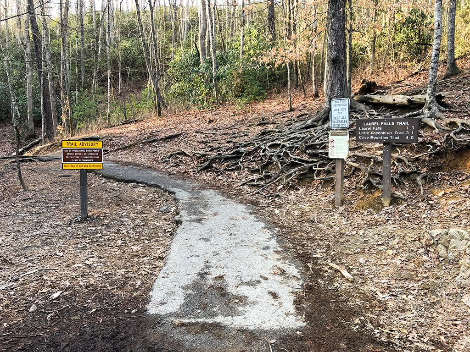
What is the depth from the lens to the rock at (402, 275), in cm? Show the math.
Edge pixels: (392, 275), (412, 275)
Real size parallel to the image plane ≈ 24.8 cm
Size in pixels = 412 − 392 = 20 px
Focal length ≈ 330 px
Distance from the camera = focal length × real size ÷ size in pixels = 330 × 24.8 ÷ 20 = 409.2 cm
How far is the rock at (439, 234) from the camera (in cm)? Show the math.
Edge pixels: (429, 234), (448, 230)
Real size parallel to the image plane ≈ 26.6 cm
Size in pixels = √((448 − 429)² + (234 − 230)²) = 19 px
Distance from the camera = focal length × real size ÷ size in pixels = 330 × 26.6 ÷ 19 = 462.0 cm
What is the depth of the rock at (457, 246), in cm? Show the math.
Edge pixels: (448, 245), (469, 245)
Real size parallel to the image plane ≈ 26.6 cm
Size in pixels = 469 − 448 = 21 px
Distance from the camera = focal length × real size ÷ size in pixels = 330 × 26.6 ÷ 21 = 418.0 cm
